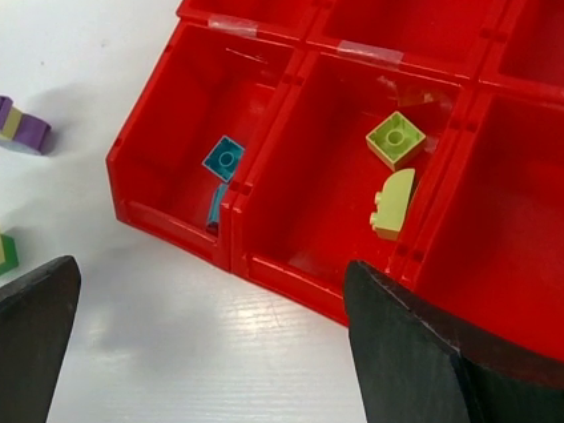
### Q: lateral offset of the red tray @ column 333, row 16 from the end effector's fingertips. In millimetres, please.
right by 80 millimetres

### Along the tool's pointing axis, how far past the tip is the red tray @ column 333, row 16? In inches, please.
~11 inches

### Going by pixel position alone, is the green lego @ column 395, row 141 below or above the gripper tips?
above

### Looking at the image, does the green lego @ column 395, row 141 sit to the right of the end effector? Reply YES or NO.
YES

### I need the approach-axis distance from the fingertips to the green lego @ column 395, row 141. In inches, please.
~8 inches

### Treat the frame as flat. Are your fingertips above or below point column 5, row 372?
above

